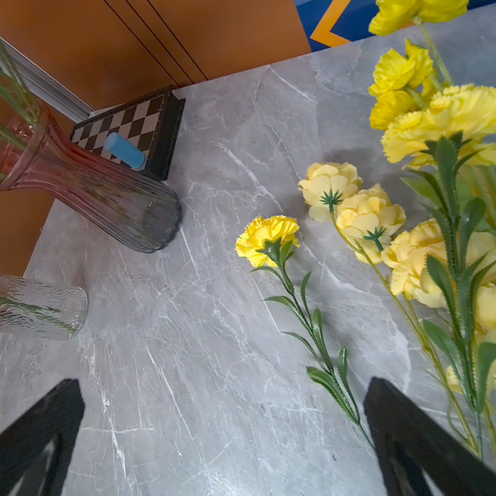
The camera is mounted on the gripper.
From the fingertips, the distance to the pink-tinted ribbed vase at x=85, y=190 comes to 304 millimetres.
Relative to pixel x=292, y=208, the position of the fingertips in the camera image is lower.
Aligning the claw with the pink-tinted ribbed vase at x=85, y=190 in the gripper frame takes 161 millimetres to the left and 27 millimetres down.
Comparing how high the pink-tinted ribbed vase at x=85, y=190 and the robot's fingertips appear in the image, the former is higher.
